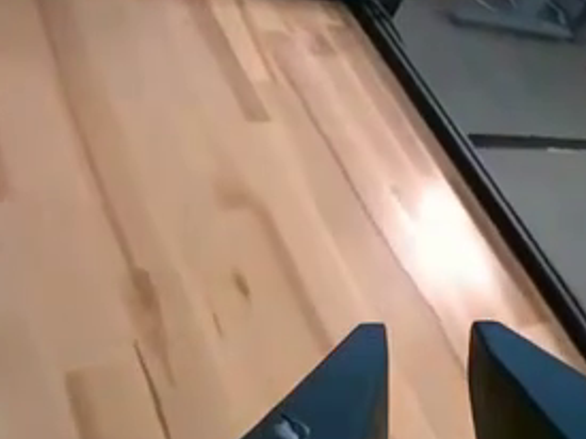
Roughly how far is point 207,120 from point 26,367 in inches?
10.53

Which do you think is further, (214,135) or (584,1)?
(584,1)

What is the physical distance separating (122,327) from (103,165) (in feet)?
0.451

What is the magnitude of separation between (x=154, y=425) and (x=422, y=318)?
0.224 m

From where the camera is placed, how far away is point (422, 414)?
1.545ft

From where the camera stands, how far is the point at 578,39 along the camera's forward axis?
132.53 inches

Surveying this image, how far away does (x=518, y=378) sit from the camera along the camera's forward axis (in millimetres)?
82

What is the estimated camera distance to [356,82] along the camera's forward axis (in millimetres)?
725

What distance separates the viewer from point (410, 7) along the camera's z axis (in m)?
2.903

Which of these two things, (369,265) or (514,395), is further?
(369,265)

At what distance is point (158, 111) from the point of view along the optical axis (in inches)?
22.97

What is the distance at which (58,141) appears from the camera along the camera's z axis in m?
0.523

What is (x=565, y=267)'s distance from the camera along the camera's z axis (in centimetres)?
207.4

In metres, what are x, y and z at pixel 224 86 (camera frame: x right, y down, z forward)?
(-0.059, -0.119, 0.638)

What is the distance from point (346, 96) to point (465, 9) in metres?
2.603

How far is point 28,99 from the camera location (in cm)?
54.1

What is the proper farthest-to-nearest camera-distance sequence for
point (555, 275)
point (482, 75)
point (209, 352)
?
point (482, 75) > point (555, 275) > point (209, 352)

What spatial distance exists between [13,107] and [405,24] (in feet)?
8.017

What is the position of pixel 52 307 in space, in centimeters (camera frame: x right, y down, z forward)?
(-14.1, 5.3, 43.2)

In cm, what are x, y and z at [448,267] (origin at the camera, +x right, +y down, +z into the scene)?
(13.3, 4.1, 58.2)

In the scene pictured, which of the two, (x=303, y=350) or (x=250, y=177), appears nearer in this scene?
(x=303, y=350)

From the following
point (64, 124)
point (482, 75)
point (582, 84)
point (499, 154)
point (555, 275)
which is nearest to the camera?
point (64, 124)
